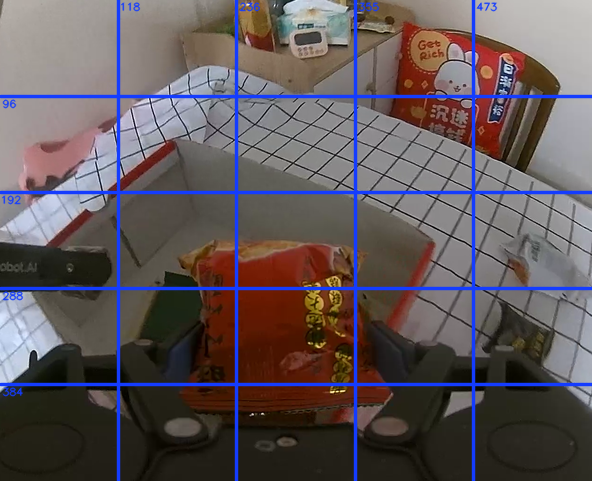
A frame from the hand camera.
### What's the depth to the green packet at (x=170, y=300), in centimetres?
33.3 centimeters

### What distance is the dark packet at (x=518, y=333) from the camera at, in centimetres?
26.6 centimeters

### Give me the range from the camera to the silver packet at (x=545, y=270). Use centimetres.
31.2 centimeters

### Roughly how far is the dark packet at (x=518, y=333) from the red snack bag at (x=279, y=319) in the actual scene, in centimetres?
26.1 centimeters

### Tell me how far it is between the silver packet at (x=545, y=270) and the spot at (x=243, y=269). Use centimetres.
34.5 centimeters

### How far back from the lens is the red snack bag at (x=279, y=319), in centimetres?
12.3 centimeters

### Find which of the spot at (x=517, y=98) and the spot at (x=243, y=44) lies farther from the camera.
The spot at (x=517, y=98)

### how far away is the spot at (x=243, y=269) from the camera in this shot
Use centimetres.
13.3 centimeters

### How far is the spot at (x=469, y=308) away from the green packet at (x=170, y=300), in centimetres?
30.2 centimeters

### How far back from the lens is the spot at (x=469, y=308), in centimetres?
31.9 centimeters

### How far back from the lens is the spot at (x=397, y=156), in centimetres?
47.6 centimeters

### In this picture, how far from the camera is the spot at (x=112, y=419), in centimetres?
5.3 centimeters

